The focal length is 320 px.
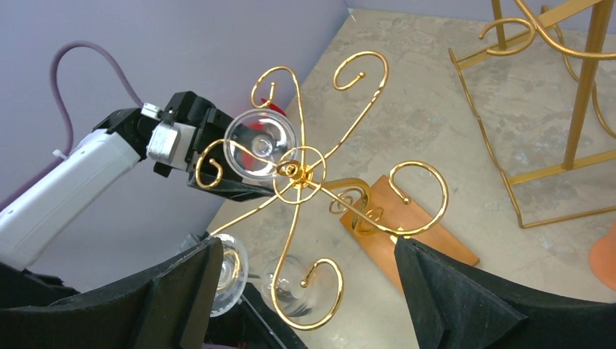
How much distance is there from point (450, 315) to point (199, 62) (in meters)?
0.700

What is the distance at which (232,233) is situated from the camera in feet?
2.486

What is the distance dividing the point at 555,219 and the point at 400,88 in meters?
0.366

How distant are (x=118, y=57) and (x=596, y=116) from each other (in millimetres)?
789

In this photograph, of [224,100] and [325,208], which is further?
[224,100]

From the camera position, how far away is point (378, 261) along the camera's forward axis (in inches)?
20.88

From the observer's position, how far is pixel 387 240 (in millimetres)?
535

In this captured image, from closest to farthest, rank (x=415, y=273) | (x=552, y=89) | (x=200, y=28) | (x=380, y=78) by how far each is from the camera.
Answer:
(x=415, y=273) < (x=552, y=89) < (x=200, y=28) < (x=380, y=78)

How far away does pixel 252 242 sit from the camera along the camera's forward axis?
0.714 metres

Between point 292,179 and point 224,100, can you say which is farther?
point 224,100

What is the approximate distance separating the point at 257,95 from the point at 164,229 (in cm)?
40.1

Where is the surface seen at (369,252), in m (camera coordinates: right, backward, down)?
(0.096, -0.545, 0.127)

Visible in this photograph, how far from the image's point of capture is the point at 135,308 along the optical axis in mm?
73

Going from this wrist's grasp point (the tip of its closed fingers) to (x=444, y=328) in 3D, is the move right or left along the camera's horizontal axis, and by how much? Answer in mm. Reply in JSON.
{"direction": "right", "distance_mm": 41}

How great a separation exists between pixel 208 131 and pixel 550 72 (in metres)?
0.551

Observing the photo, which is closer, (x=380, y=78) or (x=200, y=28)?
(x=200, y=28)

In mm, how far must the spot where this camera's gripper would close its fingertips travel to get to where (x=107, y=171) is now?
365

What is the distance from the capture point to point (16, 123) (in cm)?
51.2

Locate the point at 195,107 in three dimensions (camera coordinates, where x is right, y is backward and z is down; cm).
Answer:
(-18.3, -48.6, -11.1)

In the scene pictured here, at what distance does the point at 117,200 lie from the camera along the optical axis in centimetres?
66.7

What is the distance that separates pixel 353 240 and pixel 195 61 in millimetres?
488

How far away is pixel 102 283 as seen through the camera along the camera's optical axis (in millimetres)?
721

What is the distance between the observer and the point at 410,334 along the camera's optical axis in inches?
18.96

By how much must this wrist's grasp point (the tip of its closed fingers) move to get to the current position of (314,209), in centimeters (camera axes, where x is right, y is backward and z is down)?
(0.4, -51.1, 3.7)

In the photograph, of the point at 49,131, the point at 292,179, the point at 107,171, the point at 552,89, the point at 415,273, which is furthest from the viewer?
the point at 49,131

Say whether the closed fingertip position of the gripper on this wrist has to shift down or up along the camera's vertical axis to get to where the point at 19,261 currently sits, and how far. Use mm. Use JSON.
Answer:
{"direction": "down", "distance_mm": 63}

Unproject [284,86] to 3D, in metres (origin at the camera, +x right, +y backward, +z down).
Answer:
(-0.077, -0.818, -0.238)
